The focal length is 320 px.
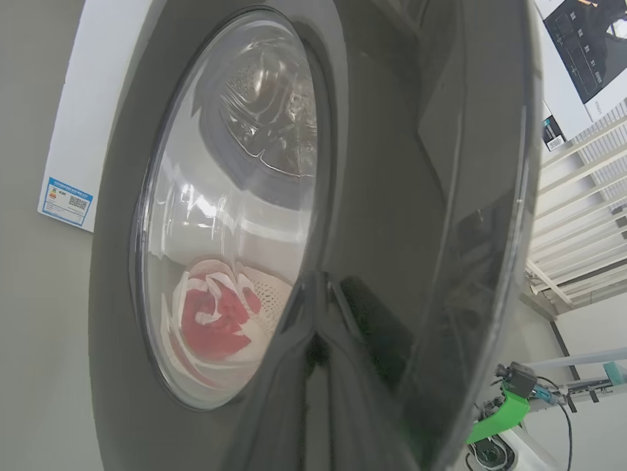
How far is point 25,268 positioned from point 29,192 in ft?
0.496

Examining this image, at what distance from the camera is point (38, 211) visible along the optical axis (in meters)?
0.580

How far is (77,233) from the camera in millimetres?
620

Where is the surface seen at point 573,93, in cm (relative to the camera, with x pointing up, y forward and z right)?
(25.4, 54.3, 46.5)

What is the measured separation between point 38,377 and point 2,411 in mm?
59

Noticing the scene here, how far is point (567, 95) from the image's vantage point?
1.791 feet

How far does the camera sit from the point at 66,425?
0.485m

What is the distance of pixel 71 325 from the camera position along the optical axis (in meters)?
0.548

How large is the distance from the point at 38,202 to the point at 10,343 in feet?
0.844

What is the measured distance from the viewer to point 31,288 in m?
0.526

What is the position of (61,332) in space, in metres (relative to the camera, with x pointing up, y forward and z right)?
(-0.165, 0.534, -0.428)

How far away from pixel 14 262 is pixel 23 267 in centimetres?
1.4

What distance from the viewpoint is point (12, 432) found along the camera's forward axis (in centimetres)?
43.6

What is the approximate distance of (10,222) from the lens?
1.770 ft

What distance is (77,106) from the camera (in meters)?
0.451

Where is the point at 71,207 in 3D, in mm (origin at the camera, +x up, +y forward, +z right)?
(53, 589, -455)

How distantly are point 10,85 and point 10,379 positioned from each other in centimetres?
57.8
